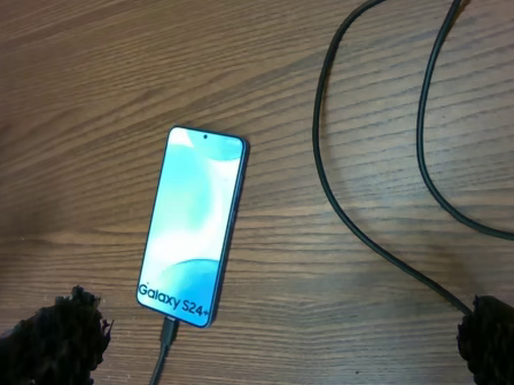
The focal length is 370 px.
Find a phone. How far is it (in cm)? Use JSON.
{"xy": [204, 162], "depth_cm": 30.5}
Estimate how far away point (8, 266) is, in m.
0.377
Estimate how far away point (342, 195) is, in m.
0.278
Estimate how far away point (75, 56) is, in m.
0.368
